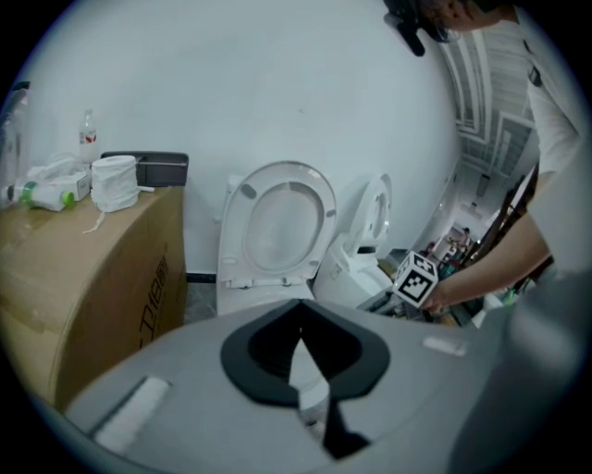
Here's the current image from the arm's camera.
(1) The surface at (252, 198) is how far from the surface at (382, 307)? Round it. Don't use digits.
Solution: Forty centimetres
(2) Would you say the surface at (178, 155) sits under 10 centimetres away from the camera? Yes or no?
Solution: No
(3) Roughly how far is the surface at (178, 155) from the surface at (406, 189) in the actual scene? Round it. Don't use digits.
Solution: One hundred sixty-eight centimetres
